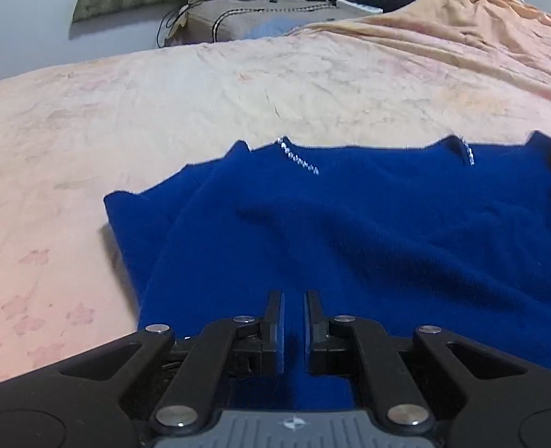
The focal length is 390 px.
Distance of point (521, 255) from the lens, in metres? about 0.224 metres
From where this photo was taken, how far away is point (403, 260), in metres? about 0.210 metres
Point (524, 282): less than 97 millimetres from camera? no
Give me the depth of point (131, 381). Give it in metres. about 0.070 metres
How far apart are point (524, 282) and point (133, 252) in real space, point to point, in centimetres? about 24.1 centimetres
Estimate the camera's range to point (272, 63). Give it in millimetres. about 544 millimetres
